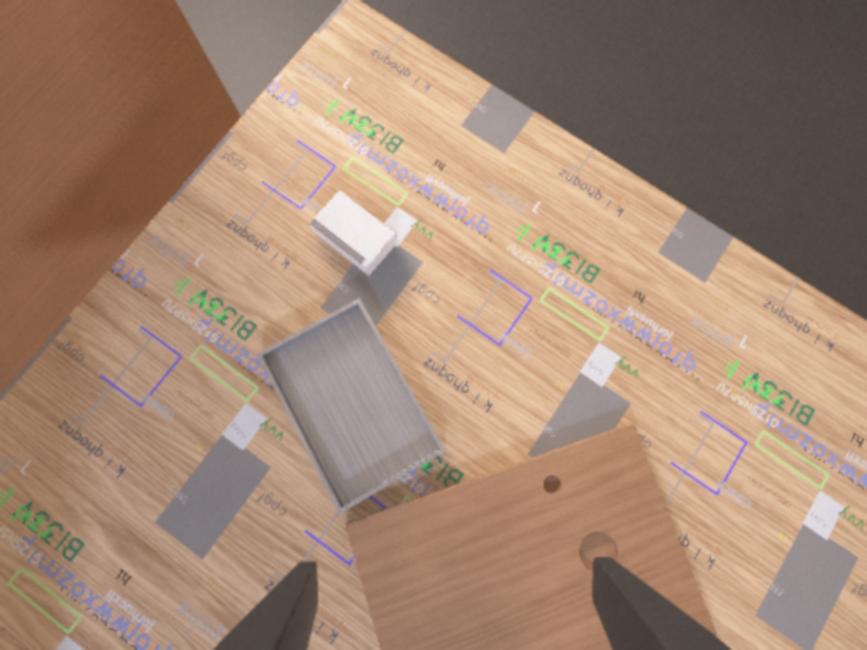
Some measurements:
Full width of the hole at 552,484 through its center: 12mm
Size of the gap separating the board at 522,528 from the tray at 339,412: 8mm
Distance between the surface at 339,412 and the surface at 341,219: 132mm
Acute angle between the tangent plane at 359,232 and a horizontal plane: 0°
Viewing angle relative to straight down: 12°
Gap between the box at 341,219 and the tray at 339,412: 20mm
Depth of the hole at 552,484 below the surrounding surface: 5mm
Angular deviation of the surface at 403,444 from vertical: 90°
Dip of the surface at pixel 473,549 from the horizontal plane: 0°
